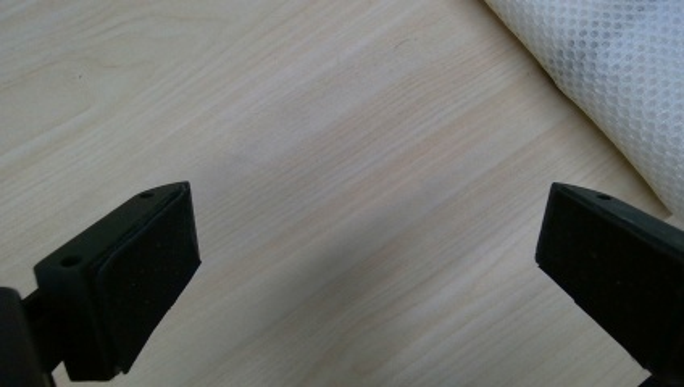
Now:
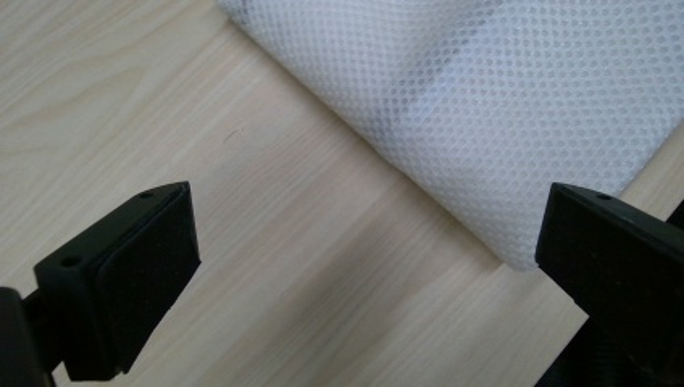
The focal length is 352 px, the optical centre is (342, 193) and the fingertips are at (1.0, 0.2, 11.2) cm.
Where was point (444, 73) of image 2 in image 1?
[658, 10]
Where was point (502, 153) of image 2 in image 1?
out of view
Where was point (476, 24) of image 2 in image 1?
out of view
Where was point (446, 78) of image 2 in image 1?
[659, 16]
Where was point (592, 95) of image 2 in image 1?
out of view
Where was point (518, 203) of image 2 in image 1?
out of view
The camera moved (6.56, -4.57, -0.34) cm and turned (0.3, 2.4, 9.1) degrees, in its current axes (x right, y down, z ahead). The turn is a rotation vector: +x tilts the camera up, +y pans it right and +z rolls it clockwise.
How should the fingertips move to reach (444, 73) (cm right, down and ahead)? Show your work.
In image 1: (658, 10)
Lens distortion: small
With the camera's turn undone = (658, 10) rotated by (-0.3, -2.4, -9.1) degrees = (600, -26)
Shift in x = 600 - 444 = 156 px
Pixels from centre = 600 - 342 = 258 px
Depth = (focal length * move right - pixels from centre * move ahead) / shift = (352 * 6.56 - 258 * (-0.34)) / 156 = (2309.12 - (-87.72)) / 156 = 2396.84 / 156 = 15.4 cm
Right of the camera = (x - centre x) * depth / focal length = (444 - 342) * 15.4 / 352 = 4.5 cm
Down from the camera = (y - centre y) * depth / focal length = (73 - 193) * 15.4 / 352 = -5.2 cm
Offset = (right, down, depth) - fingertips = (4.5, -5.2, 15.4) - (1.0, 0.2, 11.2) = (3.5, -5.4, 4.2) cm
Between the fingers? no
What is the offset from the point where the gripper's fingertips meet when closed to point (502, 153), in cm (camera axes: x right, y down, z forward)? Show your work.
In image 1: out of view, so can't triangulate
Depth by eye: about 15.4 cm
Right of the camera = (x - centre x) * depth / focal length = (502 - 342) * 15.4 / 352 = 7.0 cm
Down from the camera = (y - centre y) * depth / focal length = (153 - 193) * 15.4 / 352 = -1.8 cm
Offset = (right, down, depth) - fingertips = (7.0, -1.8, 15.4) - (1.0, 0.2, 11.2) = (6.0, -2.0, 4.2) cm
Between the fingers? no
